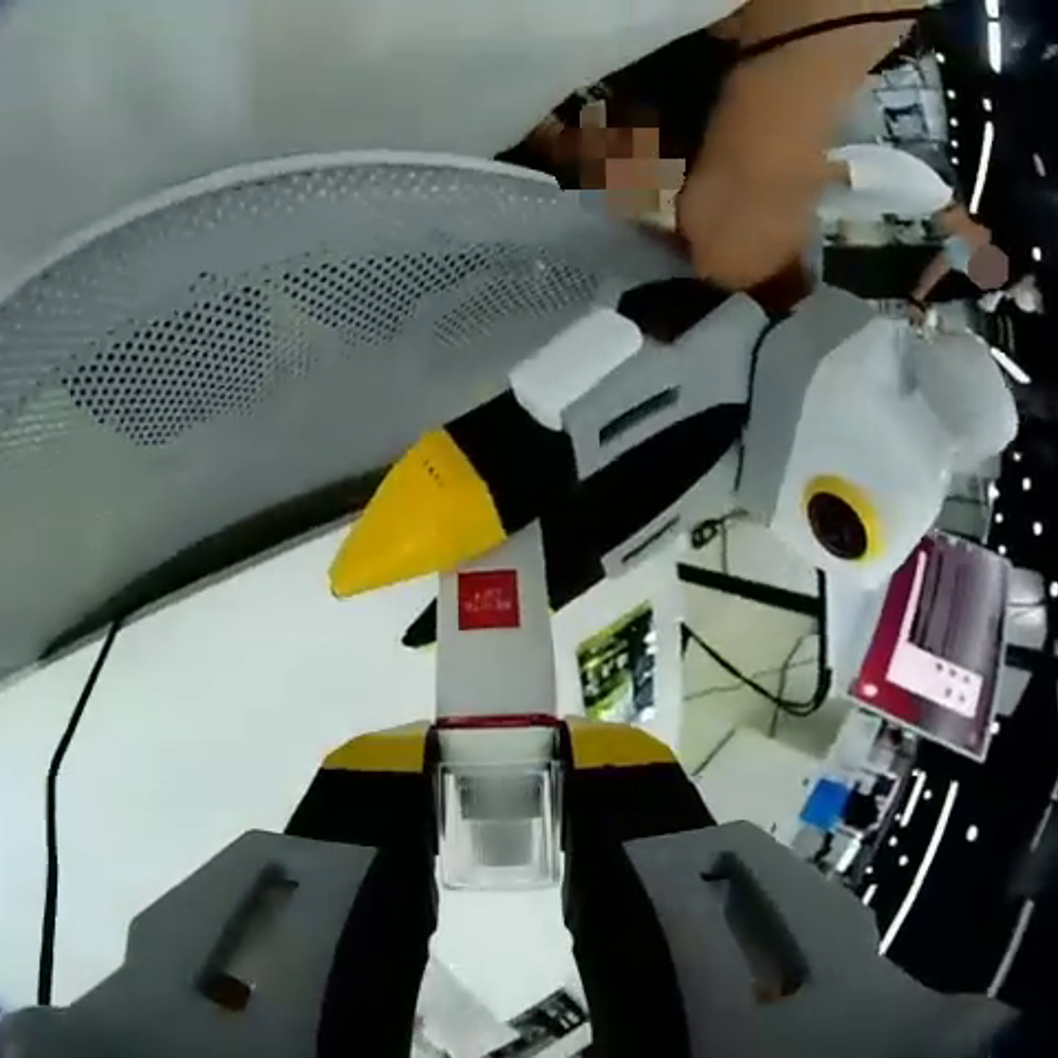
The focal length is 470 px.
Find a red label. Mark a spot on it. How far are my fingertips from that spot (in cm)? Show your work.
Where the fingertips would meet: at (536, 710), depth ≈ 12.8 cm
Red label: at (490, 589), depth ≈ 12.4 cm
Forward = object depth - fingertip depth = 12.4 - 12.8 = -0.4 cm
Right of the fingertips ≈ -1.3 cm
Down from the fingertips ≈ -3.7 cm
Distance = √(forward² + right² + down²) = √((-0.4)² + (-1.3)² + (-3.7)²) = 3.9 cm
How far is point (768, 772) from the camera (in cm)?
216.5
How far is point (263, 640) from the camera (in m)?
0.24
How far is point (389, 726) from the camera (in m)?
0.30
